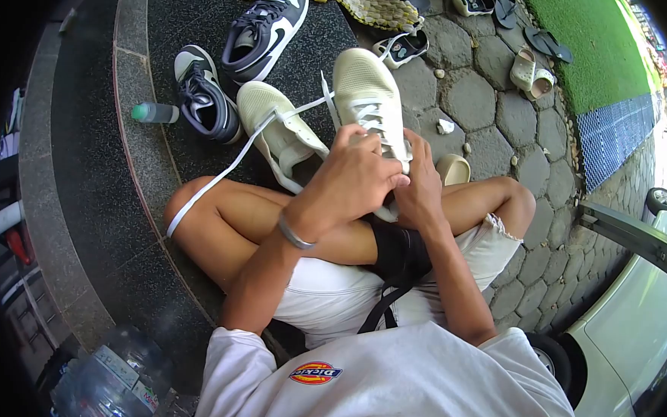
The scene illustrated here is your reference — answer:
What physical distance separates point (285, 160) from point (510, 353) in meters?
0.460

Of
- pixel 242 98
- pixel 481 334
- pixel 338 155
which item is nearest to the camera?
pixel 338 155

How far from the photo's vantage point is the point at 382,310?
0.345 m

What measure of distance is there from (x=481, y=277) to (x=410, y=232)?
173 millimetres

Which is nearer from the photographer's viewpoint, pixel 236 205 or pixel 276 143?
pixel 236 205

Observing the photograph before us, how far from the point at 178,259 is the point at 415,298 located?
0.468 metres

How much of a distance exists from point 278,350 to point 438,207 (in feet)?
1.899

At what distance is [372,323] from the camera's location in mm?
332

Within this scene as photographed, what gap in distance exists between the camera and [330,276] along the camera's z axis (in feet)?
1.255

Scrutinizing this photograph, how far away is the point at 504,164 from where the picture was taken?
59.1 centimetres

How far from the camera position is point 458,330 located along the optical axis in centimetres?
33.0

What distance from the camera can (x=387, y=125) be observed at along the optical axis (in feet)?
1.066

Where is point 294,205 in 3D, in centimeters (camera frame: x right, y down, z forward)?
(-4.2, -0.3, 25.1)

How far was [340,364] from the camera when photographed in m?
0.248

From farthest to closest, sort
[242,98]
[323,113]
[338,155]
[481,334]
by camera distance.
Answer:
[323,113] > [242,98] > [481,334] > [338,155]

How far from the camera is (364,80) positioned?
31.0cm

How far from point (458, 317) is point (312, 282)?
0.260m

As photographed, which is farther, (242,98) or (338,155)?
(242,98)

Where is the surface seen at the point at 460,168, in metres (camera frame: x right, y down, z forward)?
(0.326, -0.105, 0.536)

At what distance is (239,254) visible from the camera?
0.306 m

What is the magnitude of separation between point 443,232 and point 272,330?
22.95 inches

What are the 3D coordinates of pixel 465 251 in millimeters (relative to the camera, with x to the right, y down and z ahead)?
(242, 78, 376)
